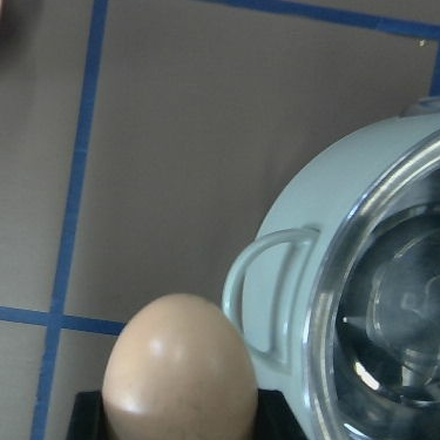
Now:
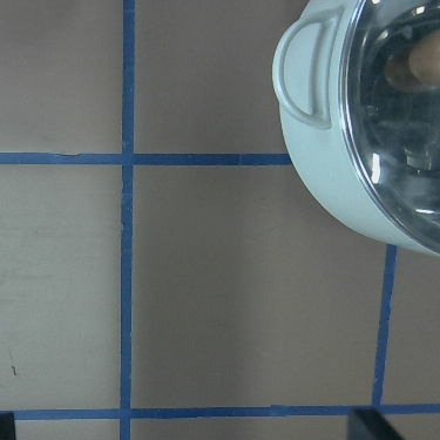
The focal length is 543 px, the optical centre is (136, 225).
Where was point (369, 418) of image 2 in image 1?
on the gripper
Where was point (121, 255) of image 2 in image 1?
[31, 435]
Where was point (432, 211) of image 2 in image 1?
out of view
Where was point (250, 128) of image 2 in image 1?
hidden
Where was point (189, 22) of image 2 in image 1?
[149, 175]
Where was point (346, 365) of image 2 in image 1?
out of view
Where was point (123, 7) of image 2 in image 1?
[74, 147]
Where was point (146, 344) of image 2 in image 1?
out of view
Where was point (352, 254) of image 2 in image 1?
out of view
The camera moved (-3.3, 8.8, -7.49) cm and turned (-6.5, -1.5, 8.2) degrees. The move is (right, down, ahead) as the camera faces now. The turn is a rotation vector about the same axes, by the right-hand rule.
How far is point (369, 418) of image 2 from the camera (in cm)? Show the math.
In image 1: it moves with the camera, so can't triangulate
Depth ≈ 13.6 cm
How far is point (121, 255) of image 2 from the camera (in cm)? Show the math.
In image 1: (31, 435)
Lens distortion: small
Corrected for the turn = (31, 435) rotated by (6.5, 1.5, -8.2) degrees = (75, 378)
Shift in y = 378 - 255 = 123 px
Pixels from centre = 378 - 225 = 153 px
Depth = (focal length · move down - pixels from centre · move ahead) / shift = (543 · 8.8 - 153 · (-7.49)) / 123 = (4778.4 - (-1145.97)) / 123 = 5924.37 / 123 = 48.2 cm
